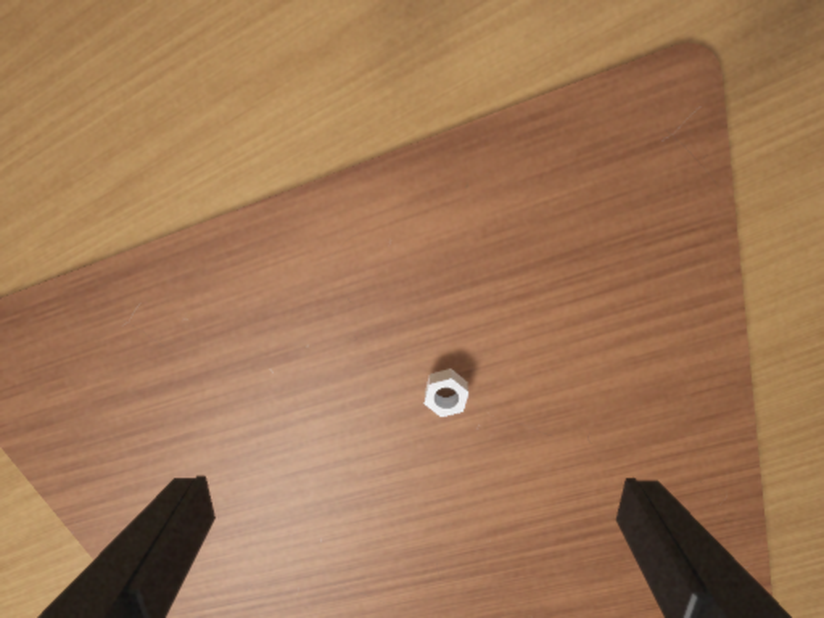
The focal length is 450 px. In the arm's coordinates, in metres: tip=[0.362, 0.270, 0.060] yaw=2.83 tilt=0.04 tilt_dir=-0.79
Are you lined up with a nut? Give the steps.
Nut: pixel (451, 401)
Spot straight below the gripper: (422, 339)
Gap right in the image: about 0.013 m
Gap up in the image: about -0.026 m
Image right, in the arm's axes = (cos(yaw), sin(yaw)) = (cos(2.83), sin(2.83)) = (-0.952, 0.307)
Image up, in the arm's axes = (-sin(yaw), cos(yaw)) = (-0.307, -0.952)
Move = gap right * image right + gap up * image up = 0.013 * (-0.952, 0.307) + (-0.026) * (-0.307, -0.952) = (-0.004, 0.029) m
Target = tip + move = (0.362, 0.270) + (-0.004, 0.029) = (0.358, 0.299) m
Distance to move = sqrt((-0.004)^2 + 0.029^2) = 0.029 m
Lined up (within 0.02 m)? 0.029 >= 0.02, so no
